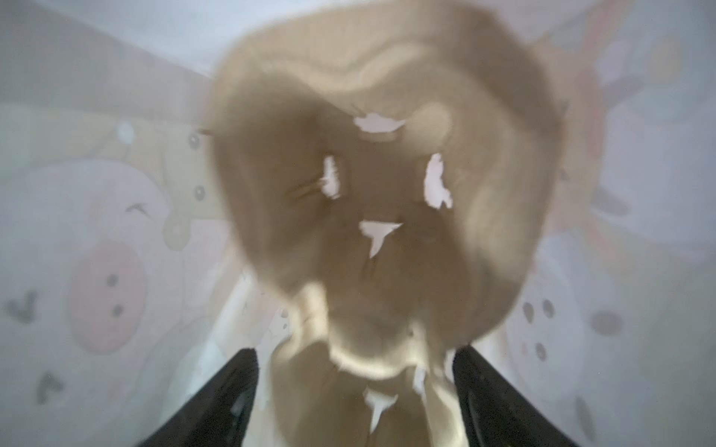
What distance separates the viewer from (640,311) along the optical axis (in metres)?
0.252

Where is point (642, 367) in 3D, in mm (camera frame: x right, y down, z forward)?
(309, 149, 268)

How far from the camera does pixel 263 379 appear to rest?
217 millimetres

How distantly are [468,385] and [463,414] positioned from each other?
12mm

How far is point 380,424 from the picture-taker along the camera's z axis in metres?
0.193

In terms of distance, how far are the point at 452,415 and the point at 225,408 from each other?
13.6 cm

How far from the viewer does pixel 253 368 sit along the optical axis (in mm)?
93

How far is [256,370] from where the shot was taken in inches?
3.82

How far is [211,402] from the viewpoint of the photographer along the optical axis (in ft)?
0.223

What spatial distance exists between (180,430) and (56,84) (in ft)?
0.896

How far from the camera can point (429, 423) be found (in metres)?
0.166

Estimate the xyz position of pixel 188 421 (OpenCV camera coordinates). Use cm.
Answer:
(-4.1, 4.7, 6.2)

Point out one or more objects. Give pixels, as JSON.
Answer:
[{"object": "brown moulded-pulp two-cup carrier", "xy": [386, 155]}]

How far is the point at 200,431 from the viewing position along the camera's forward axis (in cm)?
6.3
